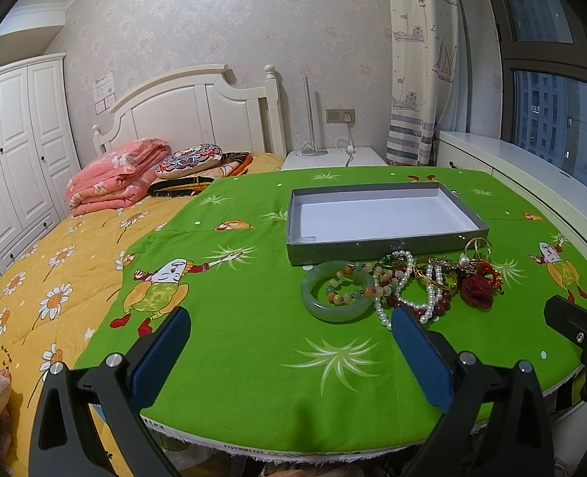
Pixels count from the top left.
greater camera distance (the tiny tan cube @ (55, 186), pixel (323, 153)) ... tiny tan cube not visible
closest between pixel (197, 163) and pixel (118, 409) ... pixel (118, 409)
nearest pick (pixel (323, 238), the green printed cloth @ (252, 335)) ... green printed cloth @ (252, 335)
